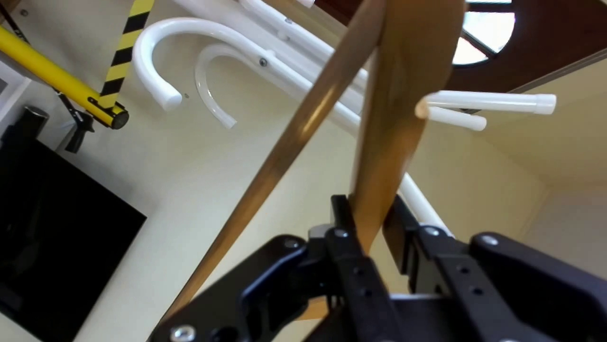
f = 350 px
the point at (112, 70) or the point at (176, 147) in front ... point at (112, 70)
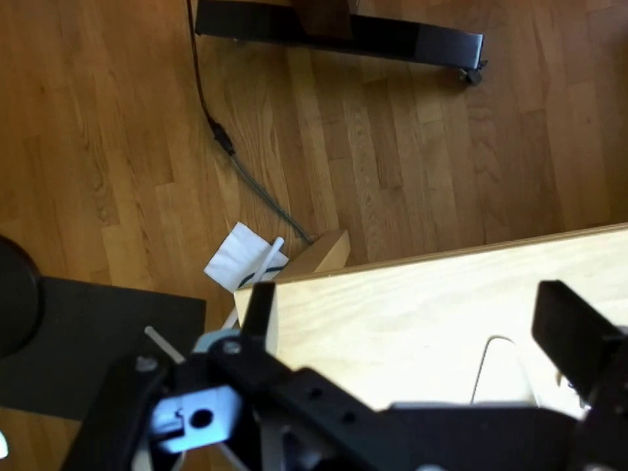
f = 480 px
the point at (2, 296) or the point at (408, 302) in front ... point at (408, 302)
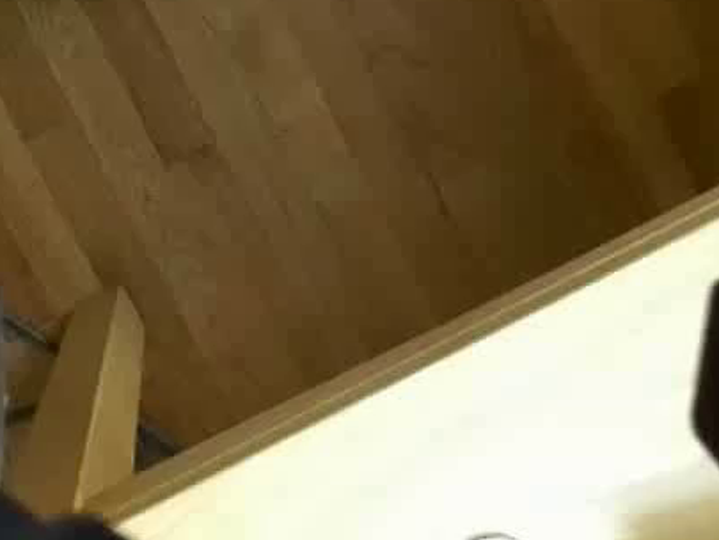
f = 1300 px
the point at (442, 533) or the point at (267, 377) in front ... point at (442, 533)
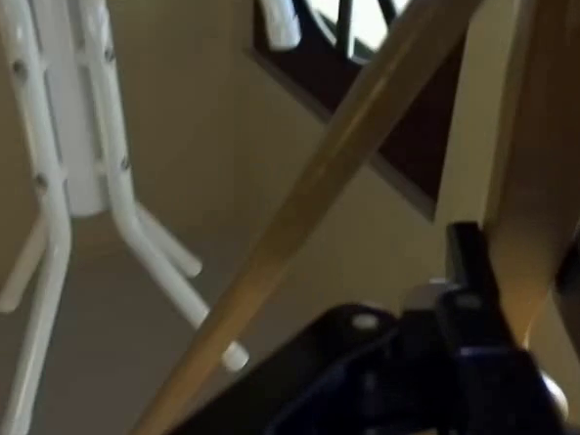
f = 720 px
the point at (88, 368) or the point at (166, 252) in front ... point at (166, 252)
